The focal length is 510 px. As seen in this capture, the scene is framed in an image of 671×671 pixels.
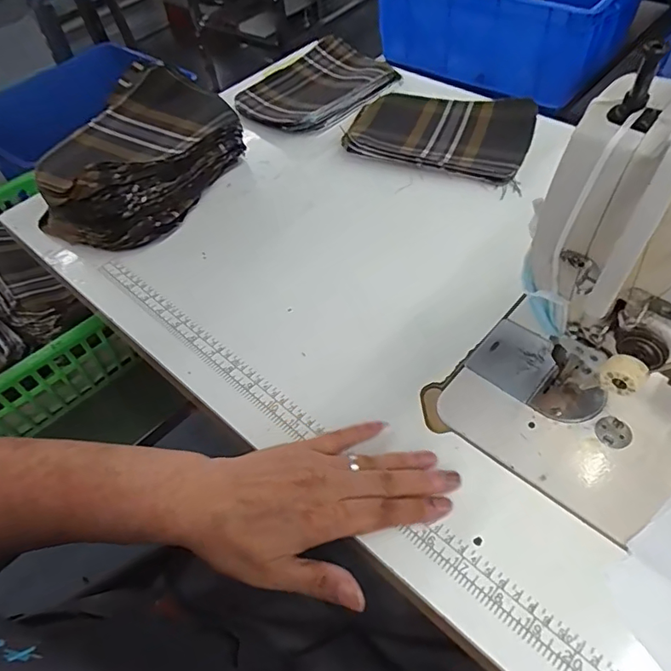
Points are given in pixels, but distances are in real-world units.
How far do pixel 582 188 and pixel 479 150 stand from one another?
0.37 metres

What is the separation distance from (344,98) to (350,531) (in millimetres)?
539

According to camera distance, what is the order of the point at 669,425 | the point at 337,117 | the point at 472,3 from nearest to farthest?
the point at 669,425 → the point at 337,117 → the point at 472,3

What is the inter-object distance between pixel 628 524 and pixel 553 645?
92mm

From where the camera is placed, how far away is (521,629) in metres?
0.30

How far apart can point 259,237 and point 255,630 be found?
1.235ft

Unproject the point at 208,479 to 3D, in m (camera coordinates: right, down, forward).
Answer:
(-0.081, 0.092, 0.326)

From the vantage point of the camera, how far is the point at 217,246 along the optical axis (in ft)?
1.71

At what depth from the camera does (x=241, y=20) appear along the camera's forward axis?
2.47 m

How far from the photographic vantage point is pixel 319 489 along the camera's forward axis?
1.060 feet

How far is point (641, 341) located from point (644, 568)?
0.15 m

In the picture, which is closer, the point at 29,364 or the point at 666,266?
the point at 666,266

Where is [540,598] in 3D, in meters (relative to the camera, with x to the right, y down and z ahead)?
(0.124, 0.159, 0.307)

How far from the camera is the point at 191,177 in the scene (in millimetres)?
525

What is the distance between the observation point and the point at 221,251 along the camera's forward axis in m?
0.52

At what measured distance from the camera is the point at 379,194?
54.7 centimetres

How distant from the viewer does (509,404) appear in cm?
39.1

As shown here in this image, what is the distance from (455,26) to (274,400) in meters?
1.13

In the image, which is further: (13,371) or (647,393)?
(13,371)

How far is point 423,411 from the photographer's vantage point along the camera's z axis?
391mm

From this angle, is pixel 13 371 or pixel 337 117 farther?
pixel 337 117

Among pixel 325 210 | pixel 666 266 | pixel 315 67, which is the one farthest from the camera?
pixel 315 67

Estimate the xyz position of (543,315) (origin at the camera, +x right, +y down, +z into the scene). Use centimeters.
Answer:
(13.4, -1.3, 32.9)
